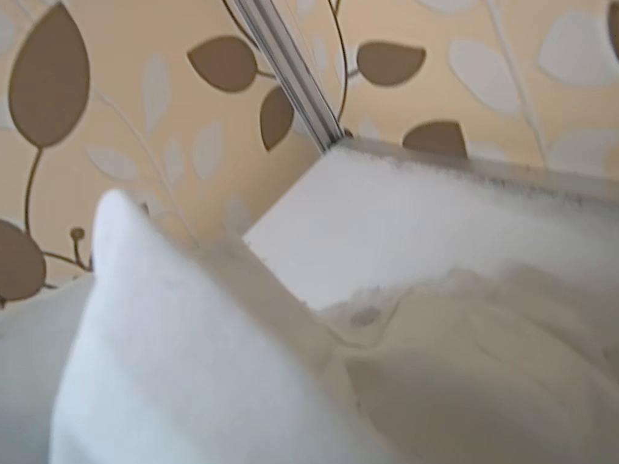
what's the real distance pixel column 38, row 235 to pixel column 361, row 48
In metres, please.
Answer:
0.466 m
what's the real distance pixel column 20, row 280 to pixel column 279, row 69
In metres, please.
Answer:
0.454 m
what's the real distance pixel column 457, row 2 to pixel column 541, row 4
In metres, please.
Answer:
0.066 m
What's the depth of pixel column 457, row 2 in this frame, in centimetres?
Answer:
33.5 cm
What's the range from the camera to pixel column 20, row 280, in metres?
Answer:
0.516 m
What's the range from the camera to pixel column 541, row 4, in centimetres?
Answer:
28.9 cm
